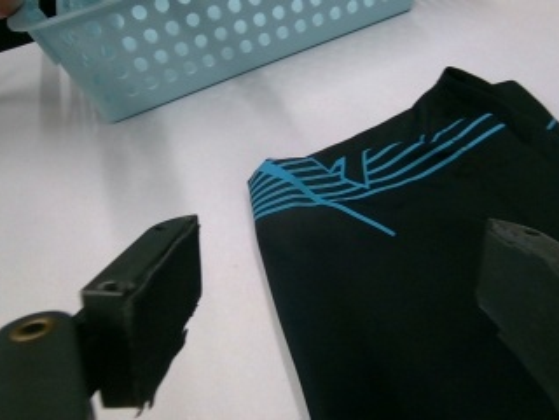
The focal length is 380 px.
<question>I need the actual distance from the surface at [70, 240] to the surface at [275, 403], not the on-screen one. (in centimeters) Reply in plain English.</question>
<answer>Somewhere around 16.0 centimeters.</answer>
<question>Of the folded black garment seen at [421, 237] and the light blue perforated plastic basket seen at [194, 53], which is a longer way from the camera? Reply in plain English.</question>
<answer>The more distant is the light blue perforated plastic basket.</answer>
<question>Which is the far one, the surface at [13, 86] or the surface at [322, 121]? Reply in plain English.</question>
<answer>The surface at [13, 86] sits farther back.</answer>
<question>When you look at this picture and think about how far things are from the camera, which would you say is nearer, the surface at [275, 403] or the surface at [282, 21]? Reply in plain English.</question>
<answer>The closer one is the surface at [275, 403].</answer>
<question>Depth of the surface at [317, 69] from the viewer in centimeters? Reply in plain English.</question>
<answer>Estimated at 29.2 centimeters.</answer>
<question>Estimate how far from the lens the surface at [70, 240] is. (in centimeters) Reply in plain English.</question>
<answer>Its depth is about 23.8 centimeters.</answer>
<question>The surface at [322, 333] — depth in centimeters? Reply in plain English.</question>
<answer>I'd say 15.4 centimeters.</answer>
